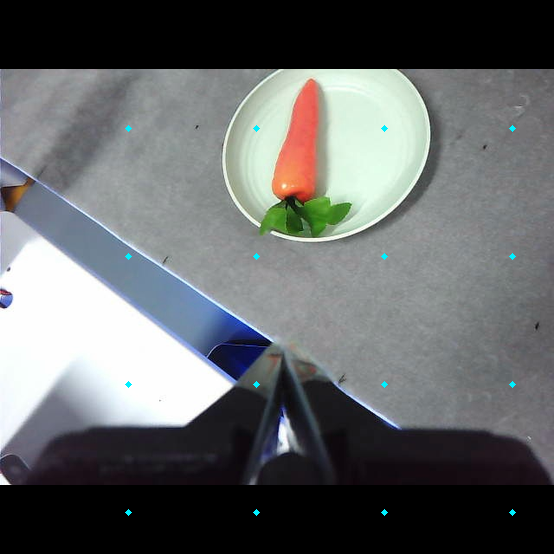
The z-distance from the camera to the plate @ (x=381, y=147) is 38.0 centimetres.
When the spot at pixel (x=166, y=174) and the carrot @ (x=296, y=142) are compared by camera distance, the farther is the spot at pixel (x=166, y=174).
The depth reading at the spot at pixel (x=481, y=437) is 5.8 centimetres.
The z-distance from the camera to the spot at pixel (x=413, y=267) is 34.7 centimetres.
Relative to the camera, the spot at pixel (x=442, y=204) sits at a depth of 35.4 centimetres.
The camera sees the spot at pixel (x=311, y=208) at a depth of 36.2 centimetres.
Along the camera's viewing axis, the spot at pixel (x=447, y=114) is 37.5 centimetres out.
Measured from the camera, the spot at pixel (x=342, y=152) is 39.1 centimetres away.
